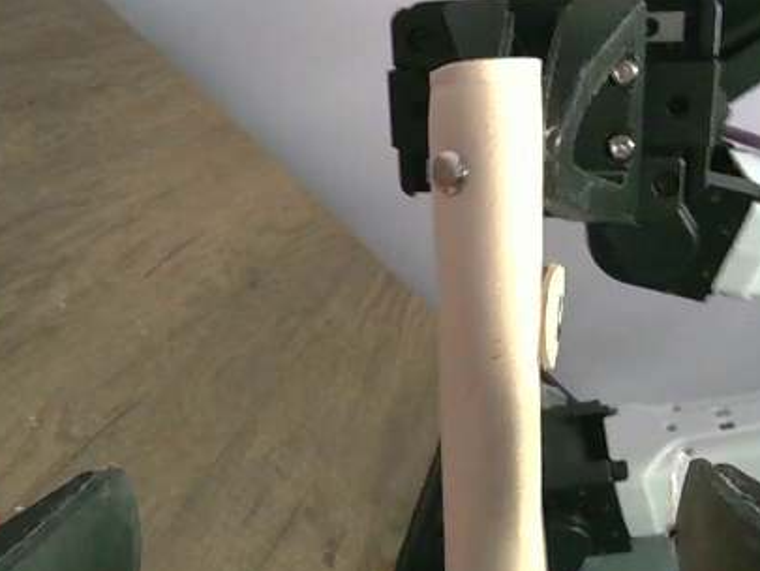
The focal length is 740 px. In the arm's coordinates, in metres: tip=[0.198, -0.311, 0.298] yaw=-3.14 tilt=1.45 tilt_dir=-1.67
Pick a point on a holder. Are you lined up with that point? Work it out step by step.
Holder: at (500, 350)
Going straight down, the gripper lands: below the image
Offset right in the image ≈ 0.007 m
Offset up in the image ≈ 0.025 m
Image right, in the arm's axes = (cos(yaw), sin(yaw)) = (cos(-3.14), sin(-3.14)) = (-1.000, -0.002)
Image up, in the arm's axes = (-sin(yaw), cos(yaw)) = (0.002, -1.000)
Move = offset right · image right + offset up · image up = 0.007 · (-1.000, -0.002) + 0.025 · (0.002, -1.000) = (-0.007, -0.025) m
New position = tip + move = (0.198, -0.311) + (-0.007, -0.025) = (0.191, -0.336) m
Distance to move = √((-0.007)² + (-0.025)²) = 0.026 m
Lined up (within 0.02 m)? 0.026 ≥ 0.02, so no
